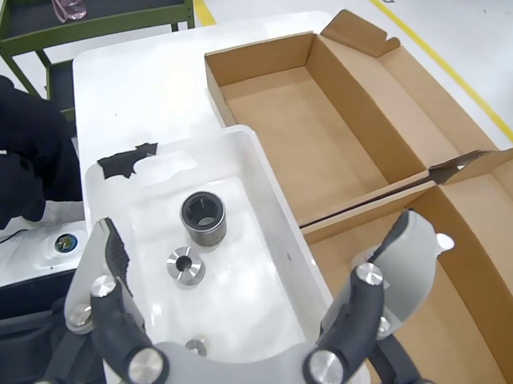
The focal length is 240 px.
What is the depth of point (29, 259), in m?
0.518
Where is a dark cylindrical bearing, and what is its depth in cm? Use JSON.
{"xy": [202, 209], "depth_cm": 30.5}
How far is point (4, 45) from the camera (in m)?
0.697
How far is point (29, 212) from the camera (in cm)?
57.8
